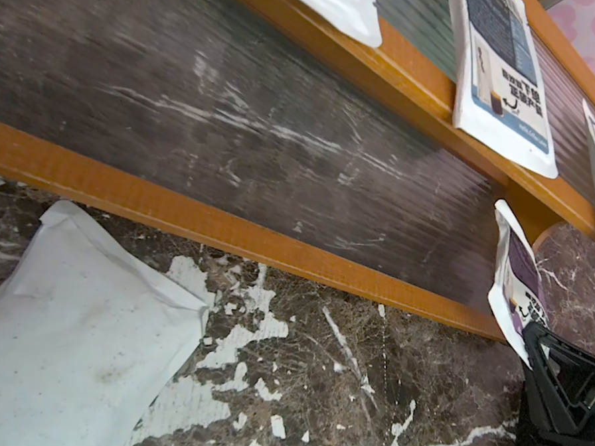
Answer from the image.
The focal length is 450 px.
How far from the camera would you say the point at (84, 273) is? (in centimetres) 24.8
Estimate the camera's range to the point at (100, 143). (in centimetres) 28.0
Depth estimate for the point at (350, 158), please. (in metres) 0.377
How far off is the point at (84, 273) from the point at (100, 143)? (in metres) 0.071
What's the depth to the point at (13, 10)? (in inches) 10.8
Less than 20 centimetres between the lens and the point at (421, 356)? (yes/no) no
